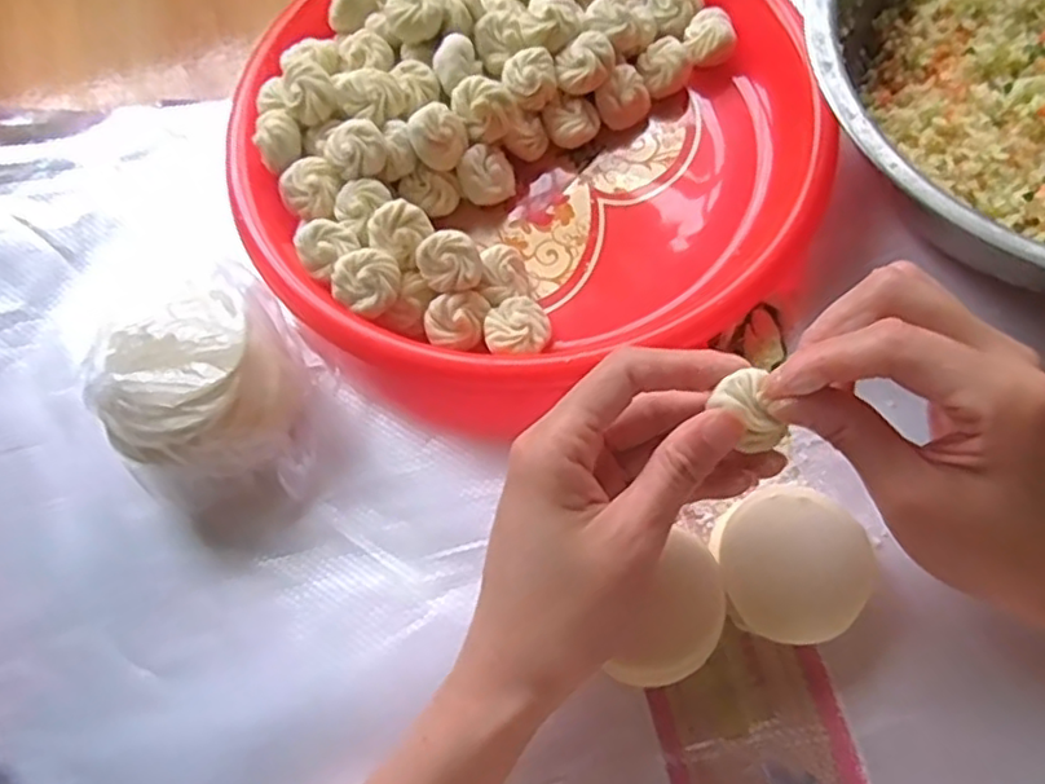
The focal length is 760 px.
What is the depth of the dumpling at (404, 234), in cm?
35.9
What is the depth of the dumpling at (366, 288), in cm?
35.2
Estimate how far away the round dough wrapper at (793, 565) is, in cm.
31.4
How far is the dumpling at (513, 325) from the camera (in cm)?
36.3
